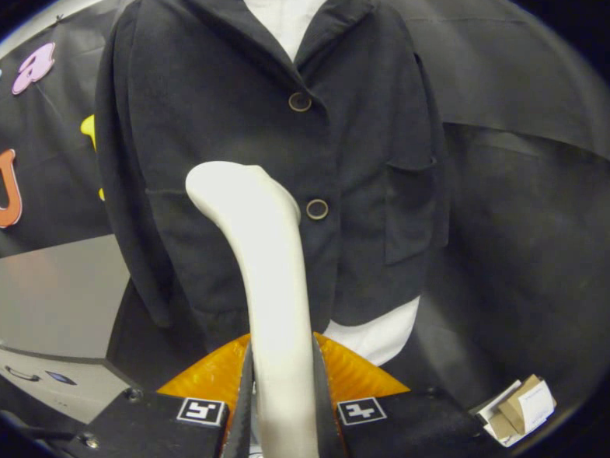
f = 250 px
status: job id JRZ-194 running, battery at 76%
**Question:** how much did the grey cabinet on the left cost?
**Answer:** can't tell from a photo

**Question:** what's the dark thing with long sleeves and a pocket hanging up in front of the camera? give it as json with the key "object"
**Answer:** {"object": "jacket"}

**Question:** How far is the hanging black buttoned jacket near column 219, row 107 to the spot near column 270, row 278? Roughly is fine.
**Answer:** ~17 centimeters.

**Question:** how far away is the spot near column 270, row 278 from the camera in this shot
Roughly is fine.
**Answer:** ~12 centimeters.

**Question:** Find which of point column 423, row 113 and point column 186, row 120 lies farther from the camera.
**Answer:** Point column 423, row 113.

**Question:** please estimate depth for the hanging black buttoned jacket near column 219, row 107
Roughly is fine.
**Answer:** ~18 centimeters.

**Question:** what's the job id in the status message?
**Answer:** JRZ-194

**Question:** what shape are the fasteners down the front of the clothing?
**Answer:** they're round.

